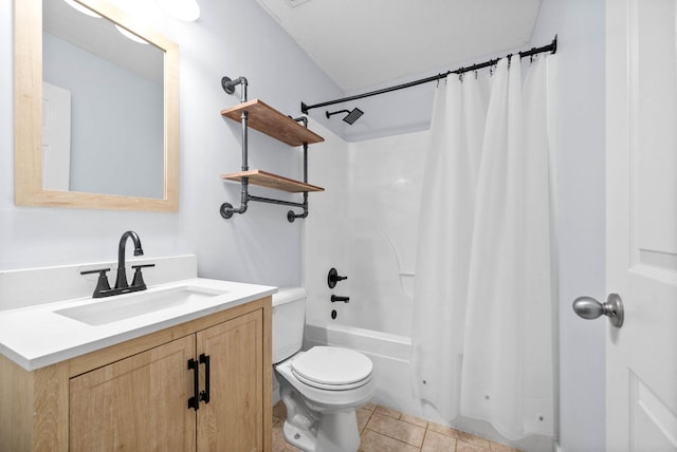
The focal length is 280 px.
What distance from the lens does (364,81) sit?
2521mm

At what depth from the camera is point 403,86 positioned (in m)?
1.75

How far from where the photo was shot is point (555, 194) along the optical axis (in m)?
1.39

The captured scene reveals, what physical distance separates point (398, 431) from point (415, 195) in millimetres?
1661

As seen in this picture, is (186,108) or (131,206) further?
(186,108)

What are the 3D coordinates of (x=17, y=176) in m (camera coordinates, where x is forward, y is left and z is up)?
(0.80, 0.92, 0.14)

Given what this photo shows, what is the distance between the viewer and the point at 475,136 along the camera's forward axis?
1586 mm

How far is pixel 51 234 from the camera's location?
2.84 ft

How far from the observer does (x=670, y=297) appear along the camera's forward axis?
0.42 m

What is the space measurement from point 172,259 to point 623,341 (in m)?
1.40

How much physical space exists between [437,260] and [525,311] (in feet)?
1.58

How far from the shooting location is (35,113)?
2.73 ft

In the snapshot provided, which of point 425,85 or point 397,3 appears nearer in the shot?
point 397,3

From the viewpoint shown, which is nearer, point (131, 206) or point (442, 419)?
point (131, 206)

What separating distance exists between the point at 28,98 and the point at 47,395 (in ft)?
2.76

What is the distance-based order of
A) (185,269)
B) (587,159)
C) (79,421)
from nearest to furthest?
(79,421), (587,159), (185,269)

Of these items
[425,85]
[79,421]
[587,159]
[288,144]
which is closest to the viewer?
[79,421]

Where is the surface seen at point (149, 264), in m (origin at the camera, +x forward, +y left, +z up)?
(1.08, 0.73, -0.15)

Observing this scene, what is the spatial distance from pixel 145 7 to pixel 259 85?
2.09ft

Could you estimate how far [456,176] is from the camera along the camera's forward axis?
1584mm

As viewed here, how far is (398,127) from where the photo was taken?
8.14ft

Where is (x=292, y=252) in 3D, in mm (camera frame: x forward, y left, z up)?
(1925, 319, -187)

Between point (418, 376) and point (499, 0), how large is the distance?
2265 mm
